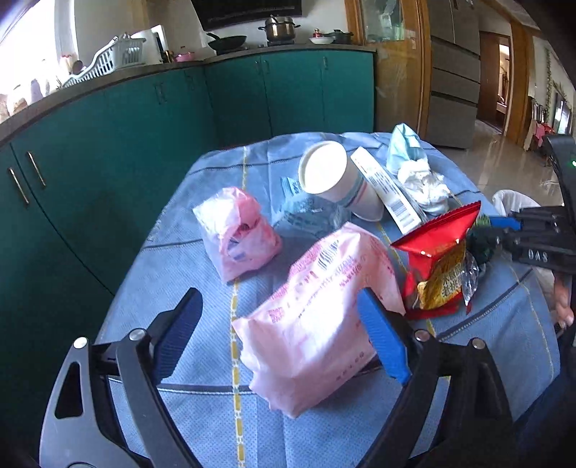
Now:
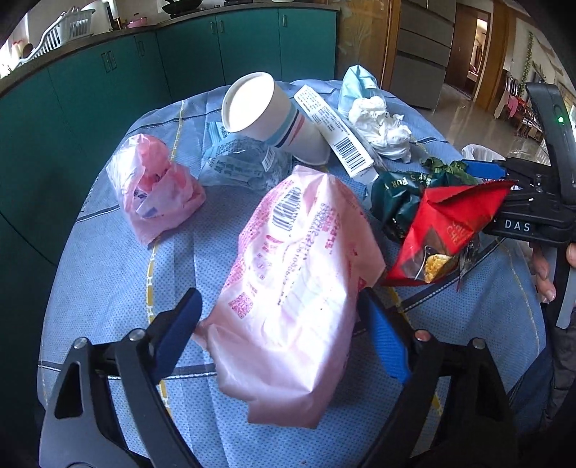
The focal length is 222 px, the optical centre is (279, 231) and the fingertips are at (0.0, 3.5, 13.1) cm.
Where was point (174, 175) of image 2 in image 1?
[263, 227]
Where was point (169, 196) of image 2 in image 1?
[257, 244]
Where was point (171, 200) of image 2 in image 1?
[259, 248]
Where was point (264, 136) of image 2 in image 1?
[336, 199]
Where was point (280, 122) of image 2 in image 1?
[349, 187]
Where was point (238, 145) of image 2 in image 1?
[314, 204]
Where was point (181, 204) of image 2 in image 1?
[266, 251]
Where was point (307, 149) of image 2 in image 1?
[366, 208]
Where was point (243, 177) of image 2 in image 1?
[311, 230]
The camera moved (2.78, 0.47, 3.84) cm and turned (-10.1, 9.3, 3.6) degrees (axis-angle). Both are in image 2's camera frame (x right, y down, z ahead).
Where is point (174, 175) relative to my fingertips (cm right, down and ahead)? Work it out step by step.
Same point in image 1: (263, 227)
Lens distortion: too large to triangulate
Depth ≈ 13.3 cm
Right of the camera ≈ -7.0 cm
Down from the camera ≈ -3.8 cm
From the fingertips = (right, down, depth) - fingertips = (-7.0, -3.8, 13.3) - (0.0, 3.5, 13.1) = (-7.0, -7.3, 0.2) cm
If I closed now, would that point be between the fingertips? no
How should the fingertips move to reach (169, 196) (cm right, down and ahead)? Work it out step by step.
Same point in image 1: (257, 244)
Lens distortion: too large to triangulate
Depth ≈ 13.6 cm
Right of the camera ≈ -7.5 cm
Down from the camera ≈ -2.4 cm
From the fingertips = (right, down, depth) - fingertips = (-7.5, -2.4, 13.6) - (0.0, 3.5, 13.1) = (-7.5, -5.9, 0.5) cm
If I closed now, would that point be between the fingertips? no
